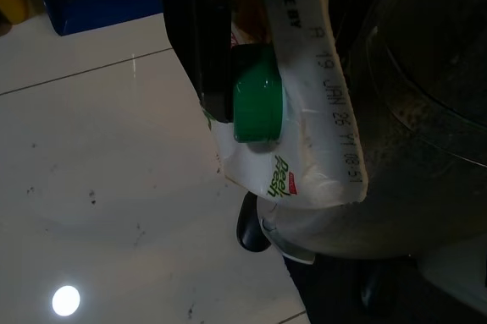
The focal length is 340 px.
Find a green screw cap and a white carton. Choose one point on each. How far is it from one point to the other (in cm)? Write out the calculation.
Green screw cap: pixel (256, 105), depth ~ 8.4 cm
White carton: pixel (312, 123), depth ~ 8.2 cm
Offset across the image ~ 1.4 cm
Depth offset = 8.4 - 8.2 = 0.2 cm
Total distance = sqrt(offset across the image**2 + depth offset**2) = sqrt(1.4**2 + 0.2**2) = 1.4 cm
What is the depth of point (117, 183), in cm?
60.0
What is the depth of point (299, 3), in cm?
6.9
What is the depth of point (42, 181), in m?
0.60
